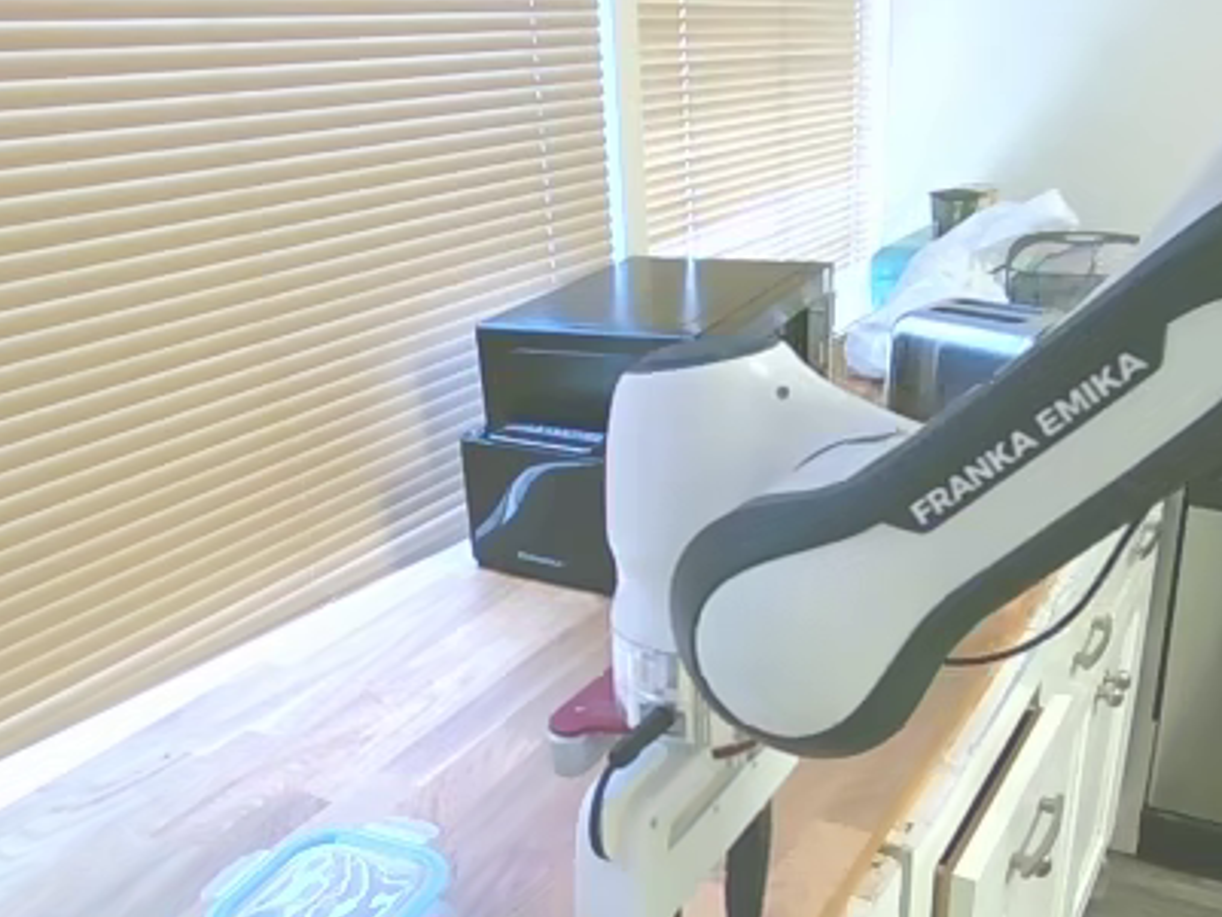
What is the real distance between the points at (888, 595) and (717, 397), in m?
0.137
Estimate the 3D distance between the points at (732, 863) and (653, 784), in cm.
16.9
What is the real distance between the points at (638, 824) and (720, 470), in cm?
15.6
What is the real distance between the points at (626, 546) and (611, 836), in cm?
12.8
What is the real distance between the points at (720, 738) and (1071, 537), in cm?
22.2
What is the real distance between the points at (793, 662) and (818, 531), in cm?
4.5
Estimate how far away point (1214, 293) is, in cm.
34.1
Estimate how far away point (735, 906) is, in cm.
69.4
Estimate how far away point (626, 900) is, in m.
0.535
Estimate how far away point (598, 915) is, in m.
0.546
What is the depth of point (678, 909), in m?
0.592
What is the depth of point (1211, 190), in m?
0.357
